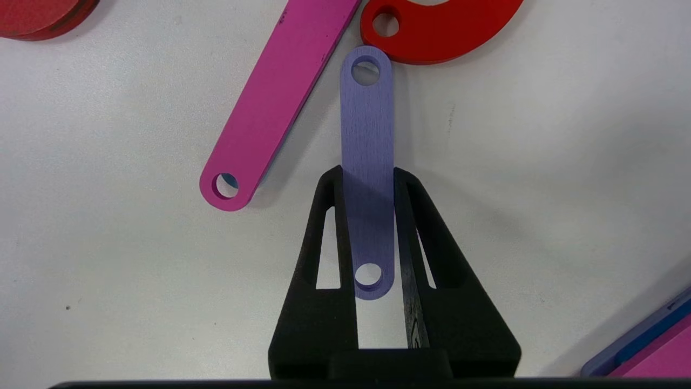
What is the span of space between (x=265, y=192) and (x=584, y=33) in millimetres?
131

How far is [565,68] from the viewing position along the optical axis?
0.414 feet

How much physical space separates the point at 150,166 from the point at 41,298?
0.078m

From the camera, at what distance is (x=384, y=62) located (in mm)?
117

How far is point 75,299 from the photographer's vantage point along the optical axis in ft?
0.483

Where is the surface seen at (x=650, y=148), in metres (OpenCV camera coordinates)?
(0.117, -0.016, 0.131)

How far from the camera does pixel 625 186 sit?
0.437ft

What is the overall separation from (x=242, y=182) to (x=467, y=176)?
0.085 meters

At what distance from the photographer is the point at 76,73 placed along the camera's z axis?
130 millimetres

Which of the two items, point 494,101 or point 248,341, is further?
point 248,341

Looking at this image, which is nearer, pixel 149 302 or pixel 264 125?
pixel 264 125

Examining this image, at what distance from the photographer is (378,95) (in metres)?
0.112

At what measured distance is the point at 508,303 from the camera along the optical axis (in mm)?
143

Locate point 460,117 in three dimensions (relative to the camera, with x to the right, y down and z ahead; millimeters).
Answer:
(44, -28, 130)

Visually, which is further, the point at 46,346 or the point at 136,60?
the point at 46,346

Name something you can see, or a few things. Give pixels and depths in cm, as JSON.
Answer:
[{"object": "short purple strip", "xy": [366, 124], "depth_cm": 11.3}, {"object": "slanted pink strip", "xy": [275, 102], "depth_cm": 12.2}, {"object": "red C-curve", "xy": [442, 27], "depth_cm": 11.8}]

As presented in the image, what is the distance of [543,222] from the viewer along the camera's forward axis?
0.136 meters

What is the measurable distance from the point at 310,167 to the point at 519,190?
81 millimetres
